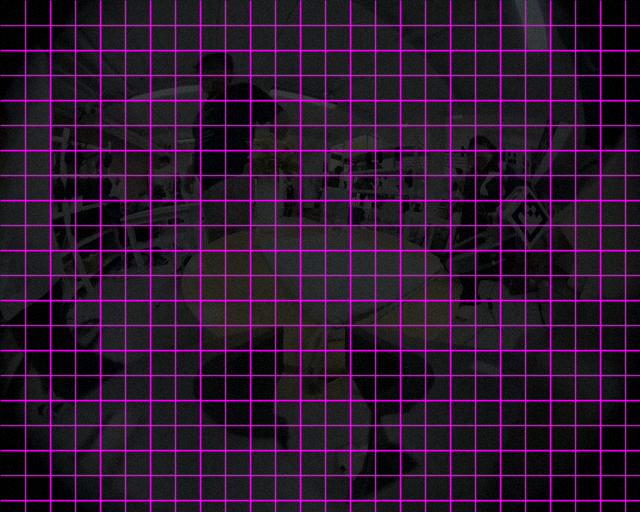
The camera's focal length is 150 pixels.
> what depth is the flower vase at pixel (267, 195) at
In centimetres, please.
44
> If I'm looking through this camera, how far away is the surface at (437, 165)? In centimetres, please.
201
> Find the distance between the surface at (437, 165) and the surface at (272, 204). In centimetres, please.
309
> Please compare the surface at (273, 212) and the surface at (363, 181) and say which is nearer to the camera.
surface at (273, 212)
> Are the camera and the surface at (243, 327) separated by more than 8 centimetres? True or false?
true
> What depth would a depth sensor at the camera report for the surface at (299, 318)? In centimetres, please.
15
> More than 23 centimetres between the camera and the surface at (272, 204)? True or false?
true
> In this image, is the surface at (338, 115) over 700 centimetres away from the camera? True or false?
false
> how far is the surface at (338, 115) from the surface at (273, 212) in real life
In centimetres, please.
413
